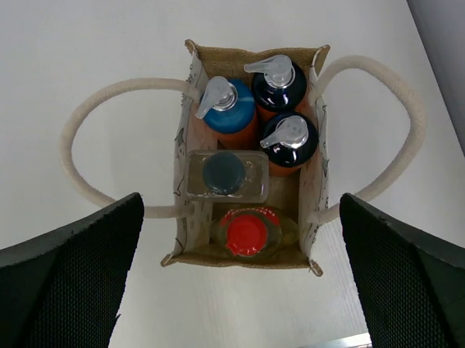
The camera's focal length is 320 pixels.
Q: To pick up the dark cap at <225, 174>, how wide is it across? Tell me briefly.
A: About 1.4 inches, judging by the image.
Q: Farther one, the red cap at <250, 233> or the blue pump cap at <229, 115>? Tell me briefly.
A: The blue pump cap is further.
